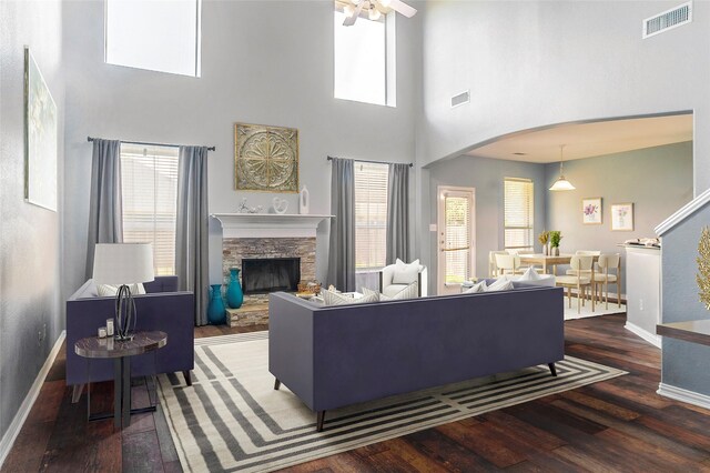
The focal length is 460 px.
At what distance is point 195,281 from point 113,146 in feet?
6.65

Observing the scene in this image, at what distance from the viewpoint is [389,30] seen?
8.12m

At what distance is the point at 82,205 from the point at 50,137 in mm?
1592

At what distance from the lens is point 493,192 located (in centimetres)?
936

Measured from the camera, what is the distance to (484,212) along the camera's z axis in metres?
9.23

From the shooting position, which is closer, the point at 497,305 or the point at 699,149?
the point at 497,305

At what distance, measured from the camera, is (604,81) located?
5145mm

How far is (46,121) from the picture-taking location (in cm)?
407

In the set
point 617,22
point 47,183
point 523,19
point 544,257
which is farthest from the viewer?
point 544,257

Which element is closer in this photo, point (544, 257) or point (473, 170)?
point (544, 257)

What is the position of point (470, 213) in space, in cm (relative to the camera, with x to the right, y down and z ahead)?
(229, -45, 907)

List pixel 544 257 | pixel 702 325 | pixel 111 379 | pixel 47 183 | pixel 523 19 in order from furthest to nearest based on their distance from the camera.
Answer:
pixel 544 257
pixel 523 19
pixel 47 183
pixel 111 379
pixel 702 325

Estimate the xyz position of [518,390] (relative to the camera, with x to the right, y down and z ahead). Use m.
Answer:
(1.28, 1.21, 3.61)

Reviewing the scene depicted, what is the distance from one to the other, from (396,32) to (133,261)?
6.65m

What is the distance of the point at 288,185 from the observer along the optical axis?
23.1 feet

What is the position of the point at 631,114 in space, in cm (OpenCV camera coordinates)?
(296, -130, 492)

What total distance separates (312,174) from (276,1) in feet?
8.70

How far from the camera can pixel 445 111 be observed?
7.49 meters

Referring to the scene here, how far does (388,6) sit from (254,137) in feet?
8.93

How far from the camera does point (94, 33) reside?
19.3 ft

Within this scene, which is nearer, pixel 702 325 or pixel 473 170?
pixel 702 325

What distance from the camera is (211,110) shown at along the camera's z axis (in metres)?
6.51

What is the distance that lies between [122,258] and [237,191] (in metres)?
3.79
